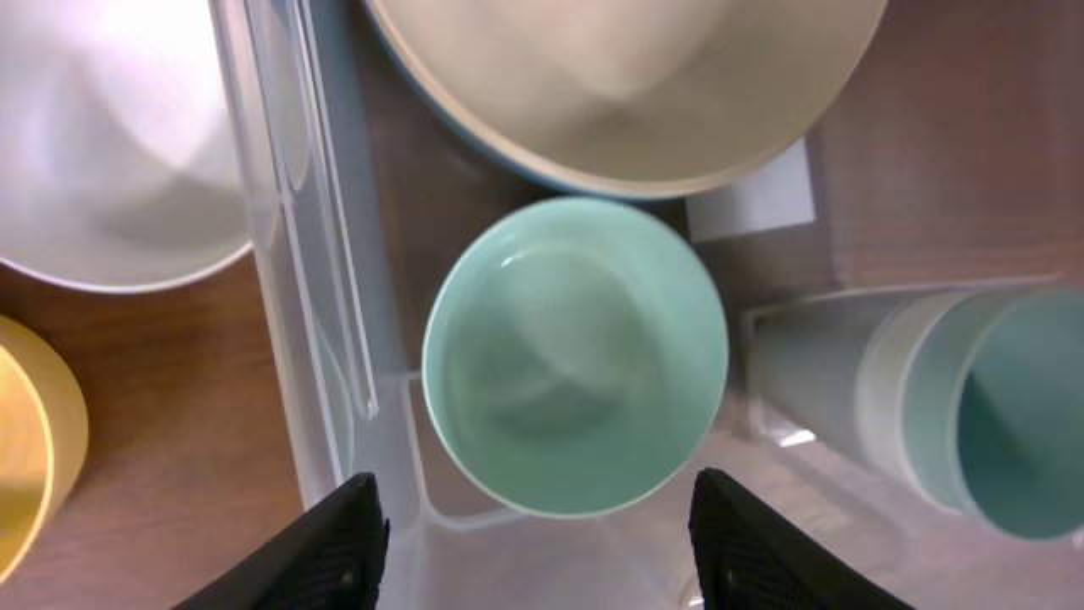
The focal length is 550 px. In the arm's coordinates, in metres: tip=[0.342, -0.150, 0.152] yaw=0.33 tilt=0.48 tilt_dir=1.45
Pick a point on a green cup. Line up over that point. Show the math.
Green cup: pixel (573, 353)
Spot straight below the gripper: (466, 376)
Error right in the picture ≈ 0.050 m
Error up in the picture ≈ 0.009 m
Picture right, in the arm's axes = (cos(yaw), sin(yaw)) = (cos(0.33), sin(0.33)) = (0.946, 0.324)
Picture up, in the arm's axes = (-sin(yaw), cos(yaw)) = (-0.324, 0.946)
Move = error right * picture right + error up * picture up = 0.050 * (0.946, 0.324) + 0.009 * (-0.324, 0.946) = (0.044, 0.025) m
Goal = tip + move = (0.342, -0.150) + (0.044, 0.025) = (0.386, -0.125) m
Length of the move = sqrt(0.044^2 + 0.025^2) = 0.051 m
Lined up to begin with (within 0.02 m)? 0.051 >= 0.02, so no
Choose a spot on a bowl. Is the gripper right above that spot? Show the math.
Bowl: pixel (634, 95)
Spot straight below the gripper: (466, 376)
Error right in the picture ≈ 0.072 m
Error up in the picture ≈ 0.122 m
Picture right, in the arm's axes = (cos(yaw), sin(yaw)) = (cos(0.33), sin(0.33)) = (0.946, 0.324)
Picture up, in the arm's axes = (-sin(yaw), cos(yaw)) = (-0.324, 0.946)
Move = error right * picture right + error up * picture up = 0.072 * (0.946, 0.324) + 0.122 * (-0.324, 0.946) = (0.029, 0.139) m
Goal = tip + move = (0.342, -0.150) + (0.029, 0.139) = (0.371, -0.011) m
Length of the move = sqrt(0.029^2 + 0.139^2) = 0.142 m
Lined up (within 0.02 m)? 0.142 >= 0.02, so no
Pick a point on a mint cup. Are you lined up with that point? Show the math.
Mint cup: pixel (995, 380)
Spot straight below the gripper: (466, 376)
Error right in the picture ≈ 0.199 m
Error up in the picture ≈ 0.004 m
Picture right, in the arm's axes = (cos(yaw), sin(yaw)) = (cos(0.33), sin(0.33)) = (0.946, 0.324)
Picture up, in the arm's axes = (-sin(yaw), cos(yaw)) = (-0.324, 0.946)
Move = error right * picture right + error up * picture up = 0.199 * (0.946, 0.324) + 0.004 * (-0.324, 0.946) = (0.187, 0.068) m
Goal = tip + move = (0.342, -0.150) + (0.187, 0.068) = (0.529, -0.082) m
Length of the move = sqrt(0.187^2 + 0.068^2) = 0.199 m
Lined up (within 0.02 m)? 0.199 >= 0.02, so no
